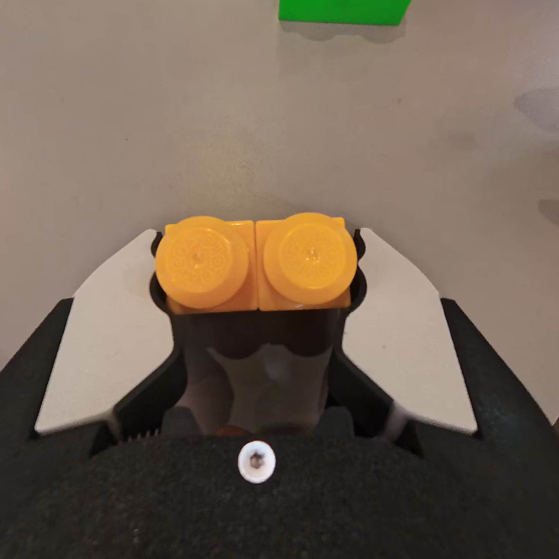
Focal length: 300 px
Depth estimate for the yellow block at x=250, y=264, please. (in mm) Leave out the unit.
Answer:
95
Is the point at x=526, y=71 further back in the scene than the point at x=226, y=272? Answer yes or no.
Answer:
yes
Range to the point at x=78, y=204, in mm? Leave out the unit.
Answer:
137
Could you estimate how far the point at x=252, y=45 is from the camera, in mm? Leave out the unit.
Answer:
146
Tell me if the point at x=194, y=221 is nearer to the camera than 50 mm. Answer yes or no.
Answer:
no
